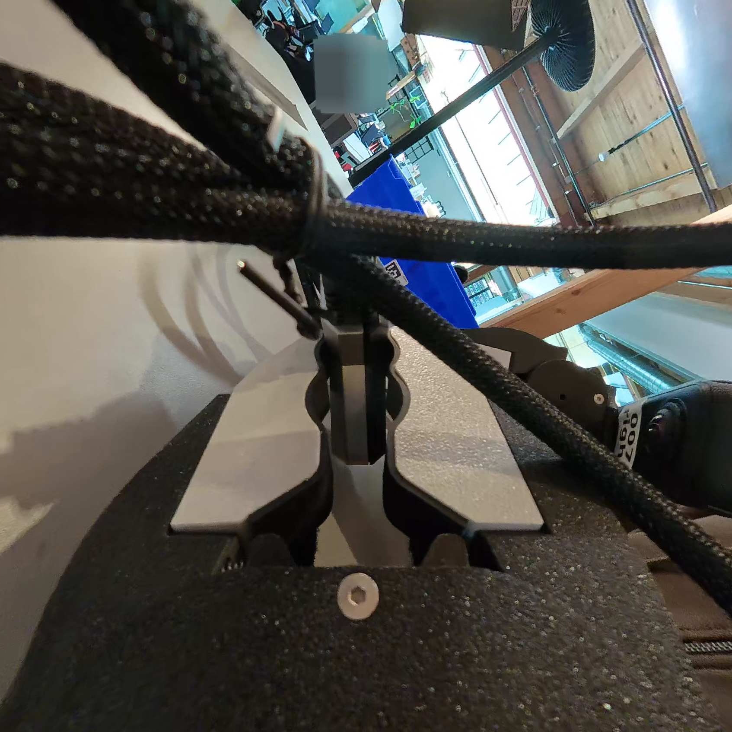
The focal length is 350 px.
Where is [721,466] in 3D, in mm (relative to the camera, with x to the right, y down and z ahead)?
(112, 31, 112)

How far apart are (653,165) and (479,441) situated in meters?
5.341

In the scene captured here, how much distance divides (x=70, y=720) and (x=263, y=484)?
0.121ft

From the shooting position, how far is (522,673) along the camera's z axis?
0.044 m

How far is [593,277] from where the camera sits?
5.362ft

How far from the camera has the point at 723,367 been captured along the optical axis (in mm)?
2684

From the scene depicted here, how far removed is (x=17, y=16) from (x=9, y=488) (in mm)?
209

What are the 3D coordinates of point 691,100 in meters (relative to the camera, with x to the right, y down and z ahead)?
(1.461, -1.200, 1.568)

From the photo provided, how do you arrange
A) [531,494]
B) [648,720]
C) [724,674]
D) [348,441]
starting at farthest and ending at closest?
[724,674]
[348,441]
[531,494]
[648,720]

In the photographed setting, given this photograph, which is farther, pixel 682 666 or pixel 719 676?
pixel 719 676

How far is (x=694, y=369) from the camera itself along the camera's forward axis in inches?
112.10

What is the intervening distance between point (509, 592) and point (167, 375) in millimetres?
140

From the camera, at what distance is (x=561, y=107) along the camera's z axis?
4770 millimetres

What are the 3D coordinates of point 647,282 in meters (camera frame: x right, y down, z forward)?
(1.266, -0.379, 1.584)

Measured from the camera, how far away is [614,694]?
4.2 cm

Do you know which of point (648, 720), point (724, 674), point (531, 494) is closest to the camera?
point (648, 720)

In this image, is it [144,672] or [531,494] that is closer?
[144,672]

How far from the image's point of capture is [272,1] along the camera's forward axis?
417.5 centimetres

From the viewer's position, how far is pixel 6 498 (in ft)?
0.283

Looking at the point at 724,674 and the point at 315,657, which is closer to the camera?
the point at 315,657

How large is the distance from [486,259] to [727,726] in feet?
0.998

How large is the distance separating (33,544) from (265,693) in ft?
0.282

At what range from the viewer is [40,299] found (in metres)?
0.112
